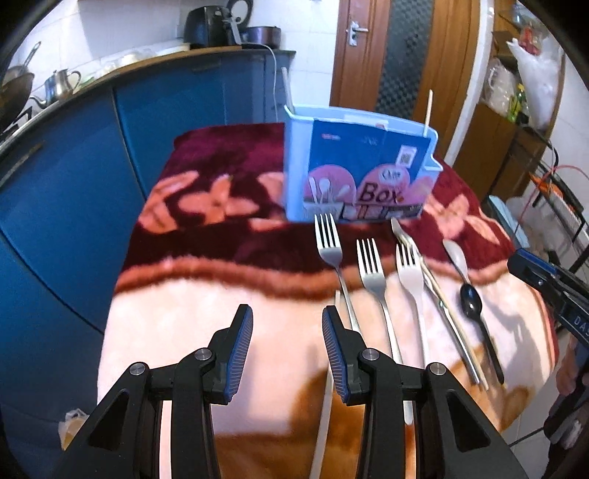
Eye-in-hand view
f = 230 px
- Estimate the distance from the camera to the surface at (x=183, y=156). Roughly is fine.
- 34 centimetres
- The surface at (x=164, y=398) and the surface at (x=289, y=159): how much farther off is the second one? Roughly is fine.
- 15 centimetres
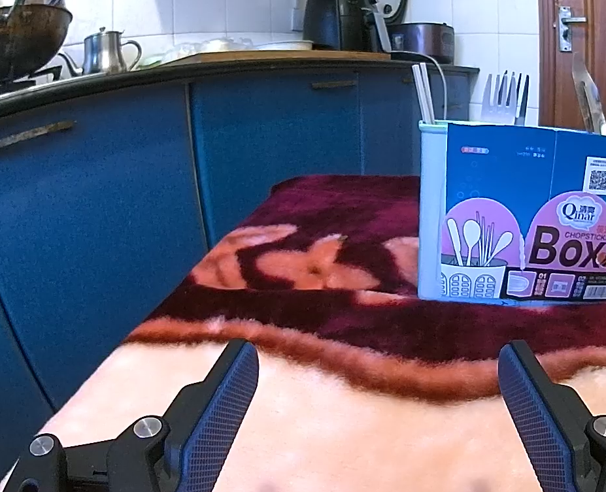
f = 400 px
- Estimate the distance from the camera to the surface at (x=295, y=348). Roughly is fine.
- 22 centimetres
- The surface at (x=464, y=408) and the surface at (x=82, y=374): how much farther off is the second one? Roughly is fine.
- 41 centimetres
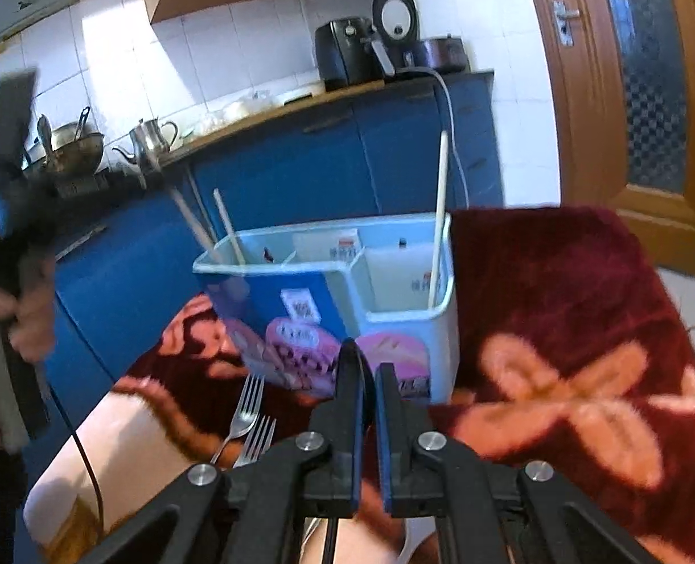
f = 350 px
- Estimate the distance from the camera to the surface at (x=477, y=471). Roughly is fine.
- 6 centimetres
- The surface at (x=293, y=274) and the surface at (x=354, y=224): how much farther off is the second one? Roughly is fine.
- 5 centimetres
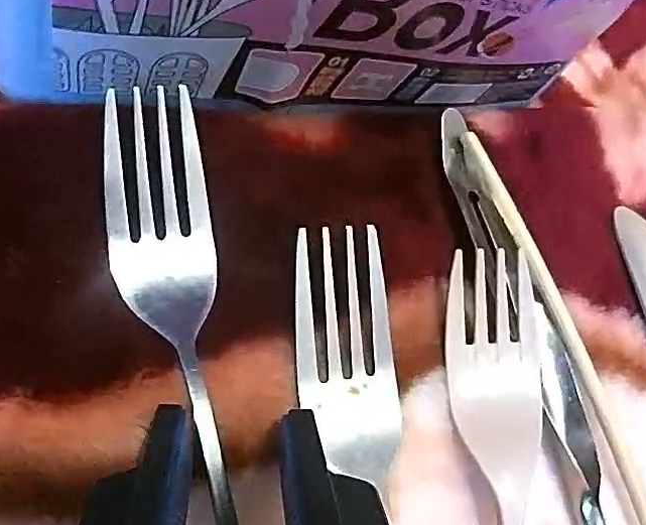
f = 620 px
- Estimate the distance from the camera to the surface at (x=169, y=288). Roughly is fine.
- 13 centimetres
